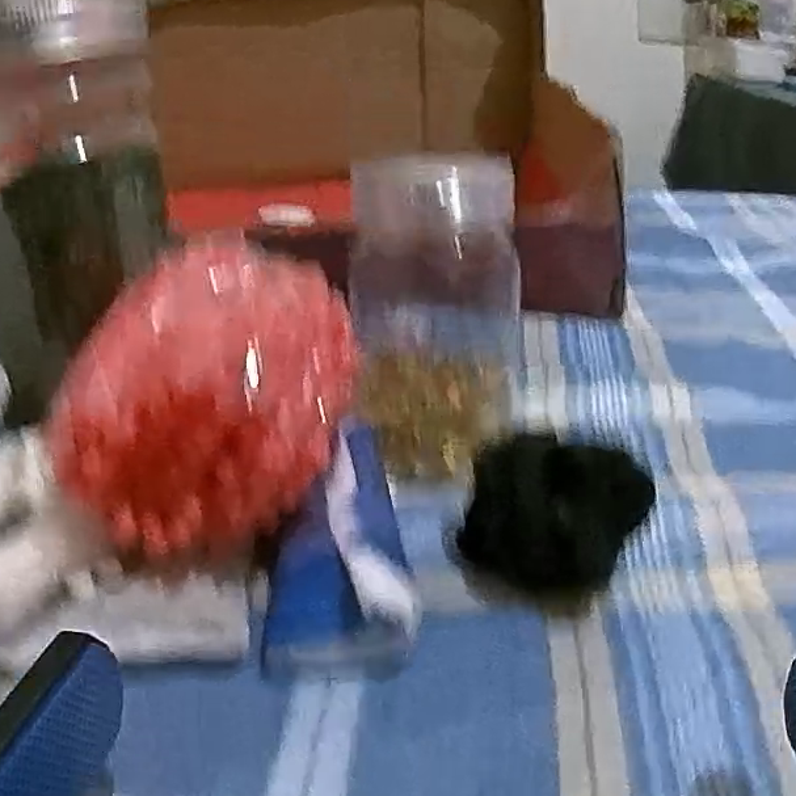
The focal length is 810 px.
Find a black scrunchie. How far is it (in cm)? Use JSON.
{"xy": [555, 516], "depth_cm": 15.7}
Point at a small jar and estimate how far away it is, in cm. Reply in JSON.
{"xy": [437, 312], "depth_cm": 19.2}
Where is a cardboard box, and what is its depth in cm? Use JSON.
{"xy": [365, 102], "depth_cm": 50.8}
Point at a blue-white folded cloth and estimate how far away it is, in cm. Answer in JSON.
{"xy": [345, 575], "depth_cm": 15.4}
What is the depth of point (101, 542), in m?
0.156
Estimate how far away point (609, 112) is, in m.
1.376
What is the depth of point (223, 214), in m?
0.466
